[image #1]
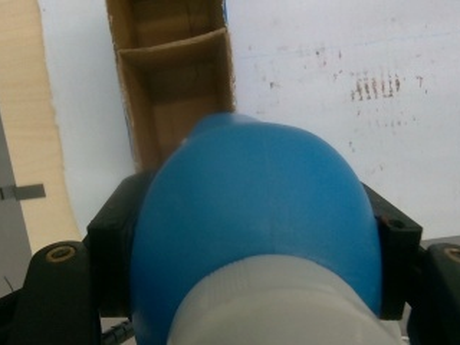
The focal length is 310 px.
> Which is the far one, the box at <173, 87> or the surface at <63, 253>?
The box at <173, 87> lies farther out.
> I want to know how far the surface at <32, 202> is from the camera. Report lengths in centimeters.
Estimated at 45.2 cm.
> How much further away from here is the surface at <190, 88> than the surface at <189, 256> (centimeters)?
The surface at <190, 88> is farther by 35.7 cm.
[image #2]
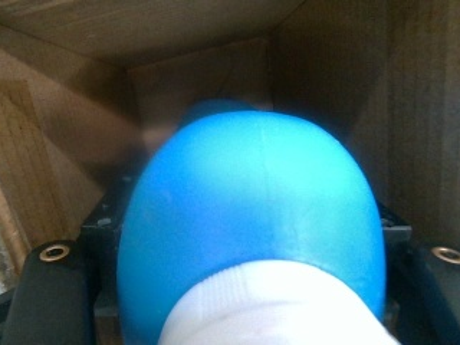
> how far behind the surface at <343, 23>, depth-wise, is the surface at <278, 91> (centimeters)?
8.2 cm, approximately.
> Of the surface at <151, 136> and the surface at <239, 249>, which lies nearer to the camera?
The surface at <239, 249> is closer.
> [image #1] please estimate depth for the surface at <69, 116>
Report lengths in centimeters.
That's 43.1 cm.
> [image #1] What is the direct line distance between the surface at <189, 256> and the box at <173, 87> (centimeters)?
Roughly 38.6 cm.
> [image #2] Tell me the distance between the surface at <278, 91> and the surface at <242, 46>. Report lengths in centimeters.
My estimate is 3.6 cm.
